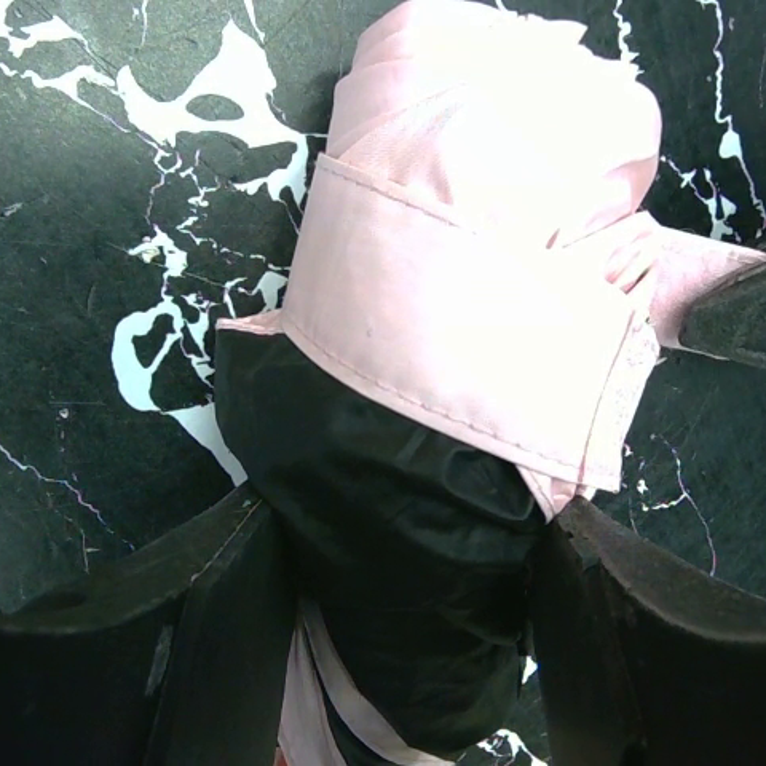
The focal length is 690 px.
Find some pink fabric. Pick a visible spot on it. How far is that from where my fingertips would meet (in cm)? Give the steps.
Where the fingertips would meet: at (408, 471), depth ≈ 14.9 cm
Pink fabric: at (490, 291), depth ≈ 10.4 cm
Forward = object depth - fingertip depth = 10.4 - 14.9 = -4.5 cm
Right of the fingertips ≈ 1.3 cm
Down from the fingertips ≈ -3.2 cm
Total distance = √(forward² + right² + down²) = √((-4.5)² + 1.3² + (-3.2)²) = 5.7 cm
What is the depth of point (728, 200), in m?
0.179
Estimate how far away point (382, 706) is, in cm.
12.0
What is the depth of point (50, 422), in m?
0.131
